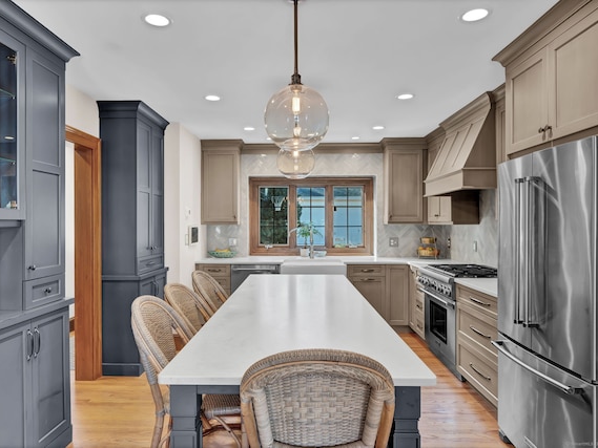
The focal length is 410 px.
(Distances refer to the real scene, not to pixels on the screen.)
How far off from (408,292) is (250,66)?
346cm

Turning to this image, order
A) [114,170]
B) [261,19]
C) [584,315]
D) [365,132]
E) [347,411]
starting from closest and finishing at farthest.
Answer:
[347,411] < [584,315] < [261,19] < [114,170] < [365,132]

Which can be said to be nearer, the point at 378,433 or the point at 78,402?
the point at 378,433

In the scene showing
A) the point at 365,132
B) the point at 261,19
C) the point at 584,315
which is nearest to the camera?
the point at 584,315

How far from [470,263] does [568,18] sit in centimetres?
300

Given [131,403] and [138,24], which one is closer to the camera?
[138,24]

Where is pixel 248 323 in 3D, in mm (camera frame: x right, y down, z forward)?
(-246, 486, 1993)

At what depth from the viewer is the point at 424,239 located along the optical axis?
5.52 meters

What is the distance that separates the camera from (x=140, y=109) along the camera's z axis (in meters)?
3.69

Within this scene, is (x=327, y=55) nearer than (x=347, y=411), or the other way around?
(x=347, y=411)

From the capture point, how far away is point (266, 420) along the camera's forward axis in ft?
3.87

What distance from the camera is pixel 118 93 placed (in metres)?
3.40

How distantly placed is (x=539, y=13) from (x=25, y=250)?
2970 millimetres

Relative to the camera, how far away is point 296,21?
1.99 m

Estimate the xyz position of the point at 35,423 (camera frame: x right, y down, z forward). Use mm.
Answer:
(-1390, 1052, 2119)

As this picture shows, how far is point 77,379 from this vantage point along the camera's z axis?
11.7 feet

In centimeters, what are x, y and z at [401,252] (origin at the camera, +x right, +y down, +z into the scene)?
(142, 39, 573)

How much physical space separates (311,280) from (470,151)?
1814 mm

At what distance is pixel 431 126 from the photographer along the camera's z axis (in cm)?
473

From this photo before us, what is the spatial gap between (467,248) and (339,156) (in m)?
2.06

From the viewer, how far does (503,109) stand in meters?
3.47

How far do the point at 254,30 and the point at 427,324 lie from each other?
11.3 feet

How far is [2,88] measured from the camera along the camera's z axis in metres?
2.01
